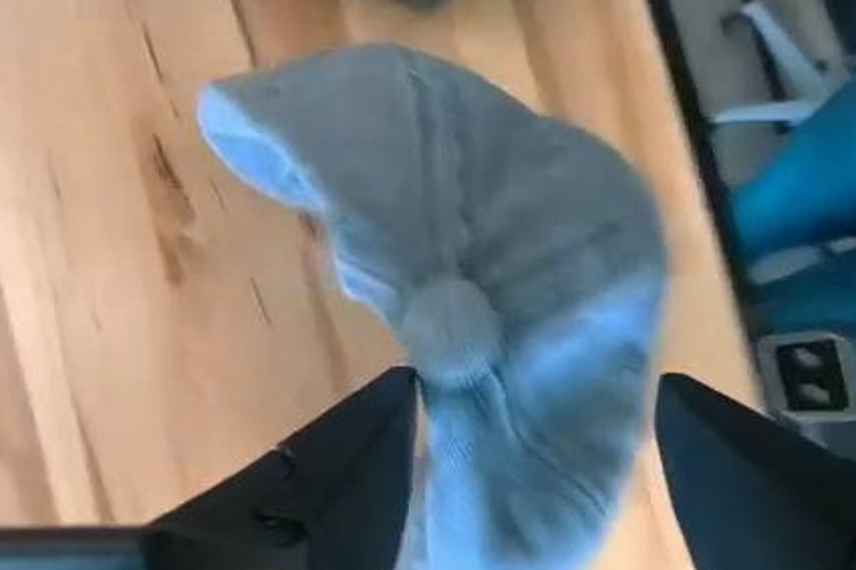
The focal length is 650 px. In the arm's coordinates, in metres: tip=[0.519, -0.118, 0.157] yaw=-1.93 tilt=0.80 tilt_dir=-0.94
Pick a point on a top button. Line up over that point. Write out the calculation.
Top button: at (450, 317)
Where the gripper would land: (495, 418)
Offset right in the image ≈ -0.012 m
Offset up in the image ≈ 0.018 m
Image right, in the arm's axes = (cos(yaw), sin(yaw)) = (cos(-1.93), sin(-1.93)) = (-0.352, -0.936)
Image up, in the arm's axes = (-sin(yaw), cos(yaw)) = (0.936, -0.352)
Move = offset right × image right + offset up × image up = -0.012 × (-0.352, -0.936) + 0.018 × (0.936, -0.352) = (0.021, 0.005) m
Goal = tip + move = (0.519, -0.118) + (0.021, 0.005) = (0.540, -0.113) m
Distance to move = √(0.021² + 0.005²) = 0.022 m
Lined up already (within 0.02 m)? 0.022 ≥ 0.02, so no
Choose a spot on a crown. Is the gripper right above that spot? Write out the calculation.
Crown: at (490, 307)
Where the gripper would land: (495, 418)
Offset right in the image ≈ -0.004 m
Offset up in the image ≈ 0.021 m
Image right, in the arm's axes = (cos(yaw), sin(yaw)) = (cos(-1.93), sin(-1.93)) = (-0.352, -0.936)
Image up, in the arm's axes = (-sin(yaw), cos(yaw)) = (0.936, -0.352)
Move = offset right × image right + offset up × image up = -0.004 × (-0.352, -0.936) + 0.021 × (0.936, -0.352) = (0.021, -0.004) m
Goal = tip + move = (0.519, -0.118) + (0.021, -0.004) = (0.540, -0.122) m
Distance to move = √(0.021² + (-0.004)²) = 0.021 m
Lined up (within 0.02 m)? 0.021 ≥ 0.02, so no
